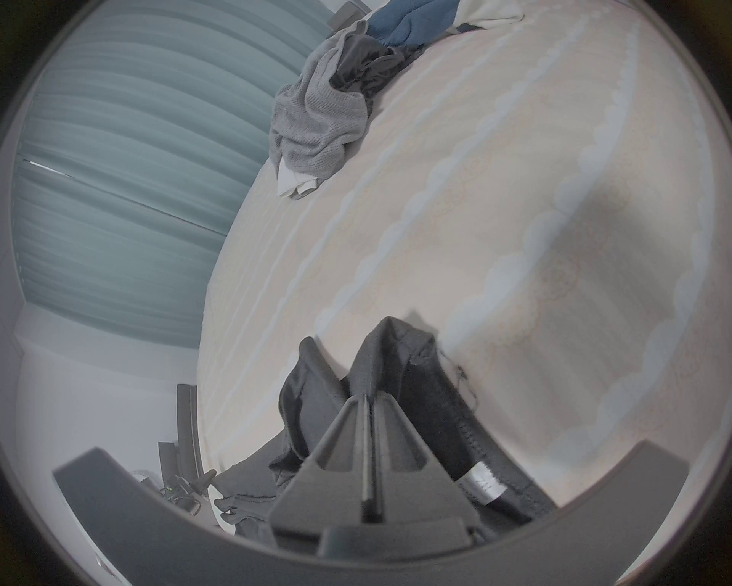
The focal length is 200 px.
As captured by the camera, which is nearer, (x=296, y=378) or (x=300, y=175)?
(x=296, y=378)

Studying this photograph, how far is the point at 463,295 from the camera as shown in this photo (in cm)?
9.7

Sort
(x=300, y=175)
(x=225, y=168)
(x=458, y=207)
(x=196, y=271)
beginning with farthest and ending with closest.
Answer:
(x=196, y=271), (x=225, y=168), (x=300, y=175), (x=458, y=207)

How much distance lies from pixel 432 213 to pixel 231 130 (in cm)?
147.8

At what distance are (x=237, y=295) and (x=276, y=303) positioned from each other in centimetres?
25.7

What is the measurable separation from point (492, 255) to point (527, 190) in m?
0.044

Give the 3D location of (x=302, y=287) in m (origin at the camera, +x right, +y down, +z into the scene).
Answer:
(-0.068, -0.007, 0.205)

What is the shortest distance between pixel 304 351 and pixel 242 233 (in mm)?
630

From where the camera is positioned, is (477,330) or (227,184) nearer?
(477,330)

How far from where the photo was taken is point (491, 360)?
0.262 feet

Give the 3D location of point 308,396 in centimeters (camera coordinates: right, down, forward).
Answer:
(-4.6, 8.2, 14.4)

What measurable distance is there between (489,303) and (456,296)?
18mm

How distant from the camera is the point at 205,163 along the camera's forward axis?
90.0 cm

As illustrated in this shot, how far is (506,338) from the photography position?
78mm

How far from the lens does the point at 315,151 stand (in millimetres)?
201

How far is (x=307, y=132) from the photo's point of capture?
0.646 ft

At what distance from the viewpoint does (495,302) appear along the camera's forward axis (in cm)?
8.5

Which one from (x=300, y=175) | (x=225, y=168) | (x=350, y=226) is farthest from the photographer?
(x=225, y=168)

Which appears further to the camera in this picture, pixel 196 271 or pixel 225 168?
pixel 196 271

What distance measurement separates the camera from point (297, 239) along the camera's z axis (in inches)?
9.65

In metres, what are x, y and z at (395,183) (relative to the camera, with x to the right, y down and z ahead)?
(0.024, -0.090, 0.150)

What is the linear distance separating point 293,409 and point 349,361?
2.76 inches

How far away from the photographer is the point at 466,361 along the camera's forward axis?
3.45 inches
